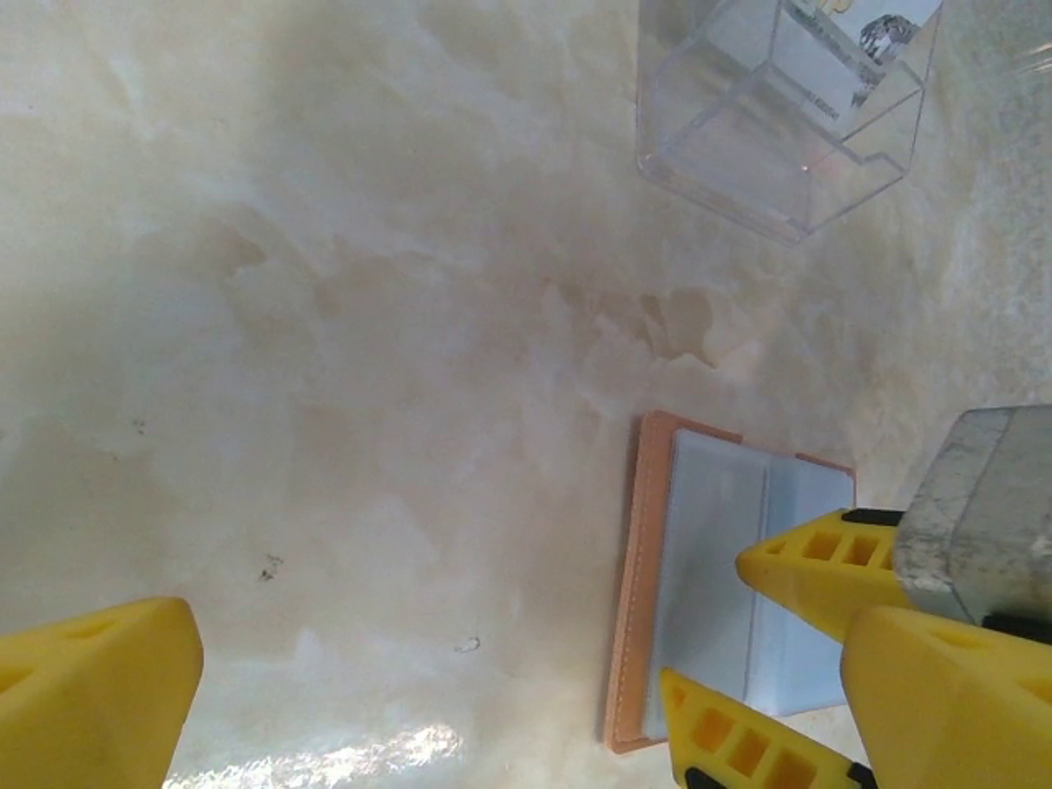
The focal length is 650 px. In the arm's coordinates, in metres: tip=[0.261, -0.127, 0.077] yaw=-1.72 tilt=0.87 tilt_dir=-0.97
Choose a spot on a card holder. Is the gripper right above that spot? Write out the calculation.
Card holder: pixel (724, 592)
Spot straight below the gripper: (327, 573)
Offset right in the image ≈ 0.137 m
Offset up in the image ≈ -0.020 m
Image right, in the arm's axes = (cos(yaw), sin(yaw)) = (cos(-1.72), sin(-1.72)) = (-0.149, -0.989)
Image up, in the arm's axes = (-sin(yaw), cos(yaw)) = (0.989, -0.149)
Move = offset right · image right + offset up · image up = 0.137 · (-0.149, -0.989) + (-0.020) · (0.989, -0.149) = (-0.040, -0.133) m
Goal = tip + move = (0.261, -0.127) + (-0.040, -0.133) = (0.221, -0.260) m
Distance to move = √((-0.040)² + (-0.133)²) = 0.139 m
Lined up (within 0.02 m)? 0.139 ≥ 0.02, so no
